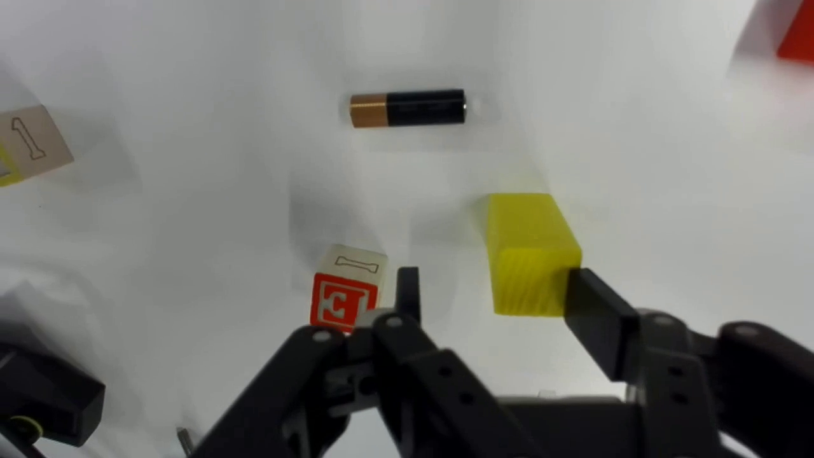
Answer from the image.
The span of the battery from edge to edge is 1.3 cm.
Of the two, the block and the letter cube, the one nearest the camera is the block.
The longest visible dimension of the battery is 4.7 cm.
